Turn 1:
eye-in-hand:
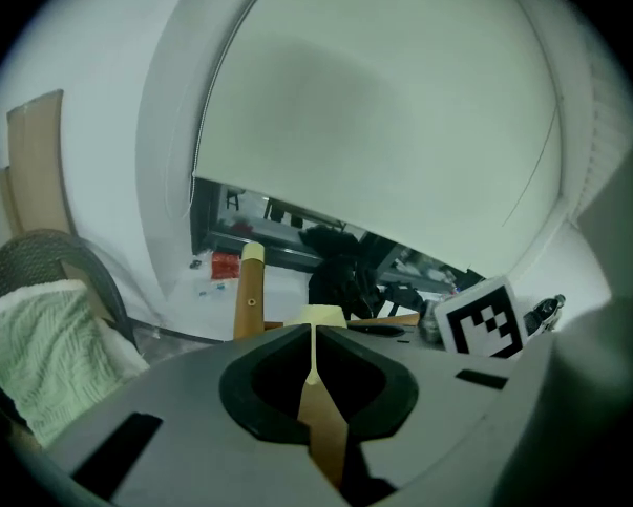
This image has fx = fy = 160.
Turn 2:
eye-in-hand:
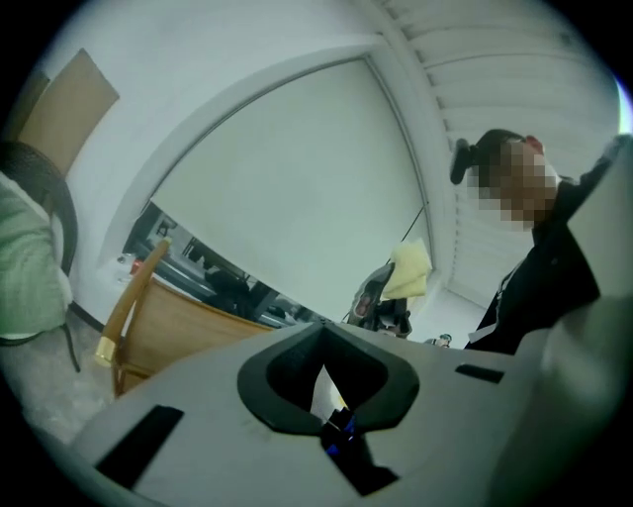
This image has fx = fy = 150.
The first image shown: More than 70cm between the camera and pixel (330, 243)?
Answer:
Yes.
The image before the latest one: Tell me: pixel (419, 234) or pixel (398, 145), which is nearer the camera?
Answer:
Pixel (398, 145).
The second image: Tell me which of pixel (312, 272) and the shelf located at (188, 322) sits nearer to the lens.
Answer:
The shelf located at (188, 322).
